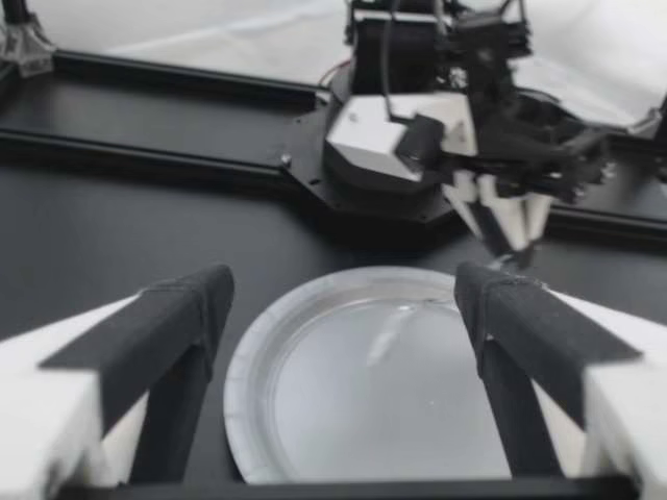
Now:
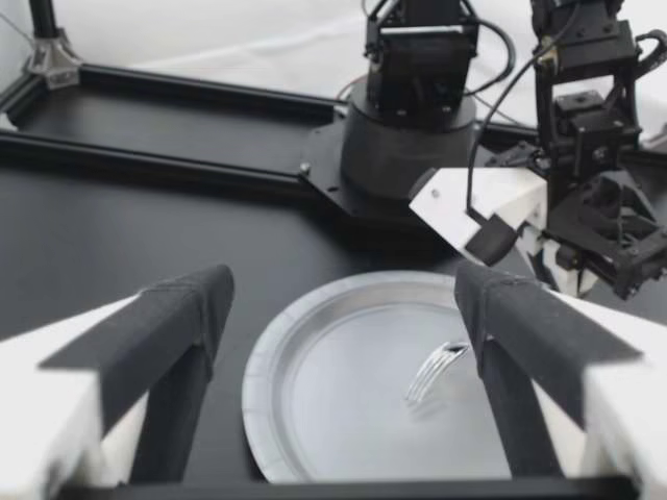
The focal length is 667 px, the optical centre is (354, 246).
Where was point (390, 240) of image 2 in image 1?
[374, 233]
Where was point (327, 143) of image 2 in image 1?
[309, 132]
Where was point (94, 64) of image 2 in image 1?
[68, 50]
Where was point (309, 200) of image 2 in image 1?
[291, 193]
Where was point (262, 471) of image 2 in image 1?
[244, 477]
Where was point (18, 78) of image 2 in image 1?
out of view
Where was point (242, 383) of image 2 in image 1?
[224, 386]
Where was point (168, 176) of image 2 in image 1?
[146, 169]
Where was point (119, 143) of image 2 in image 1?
[95, 134]
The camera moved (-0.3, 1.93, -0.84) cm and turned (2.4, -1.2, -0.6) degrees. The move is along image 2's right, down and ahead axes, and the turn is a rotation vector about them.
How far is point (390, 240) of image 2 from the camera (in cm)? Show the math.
In image 1: (374, 233)
Lens distortion: small
With the camera's turn undone = (374, 233) rotated by (-2.4, 1.2, 0.6) degrees = (388, 261)
Parallax in y = 261 − 240 = 21 px
Pixels from centre = 261 − 246 = 15 px
Depth = (focal length × move down − pixels from centre × move ahead) / parallax = (667 × 1.93 − 15 × (-0.84)) / 21 = (1287.31 − (-12.6)) / 21 = 1299.91 / 21 = 61.9 cm
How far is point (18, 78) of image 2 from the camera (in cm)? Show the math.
In image 1: out of view, so can't triangulate
Depth ≈ 74.8 cm
